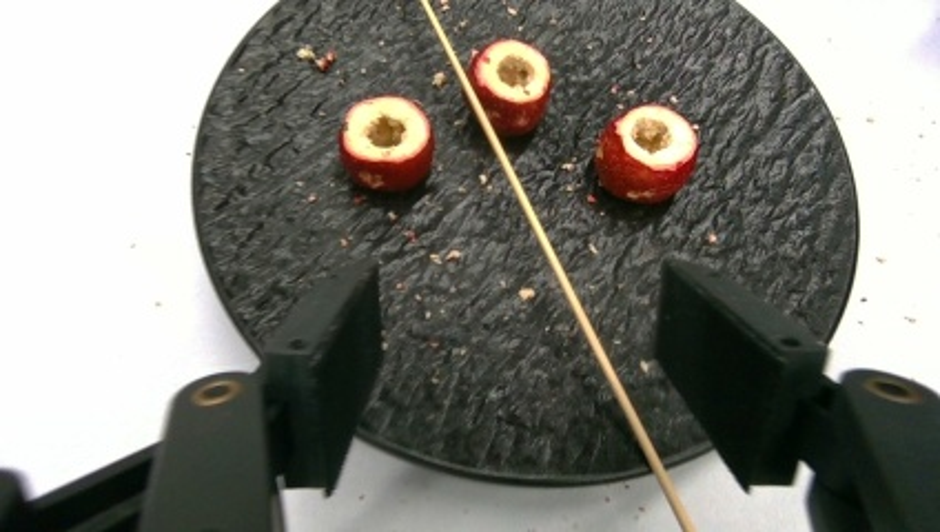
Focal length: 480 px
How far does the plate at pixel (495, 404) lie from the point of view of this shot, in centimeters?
Approx. 12.5 centimeters.

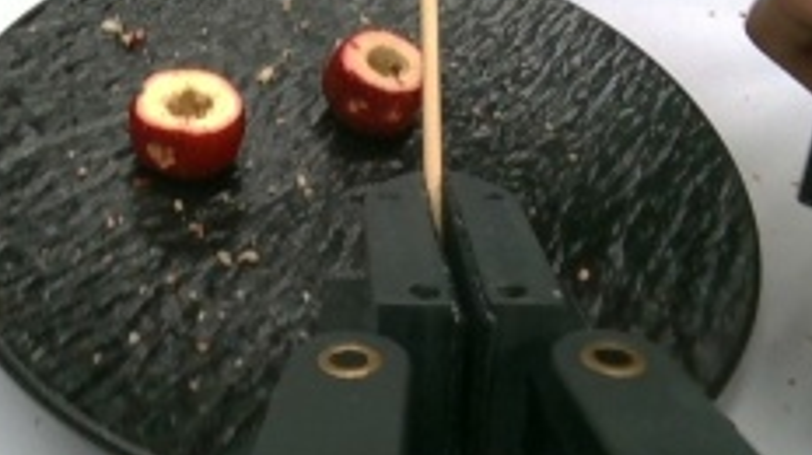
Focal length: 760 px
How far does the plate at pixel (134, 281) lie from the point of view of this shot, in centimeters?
Approx. 16.9 centimeters.

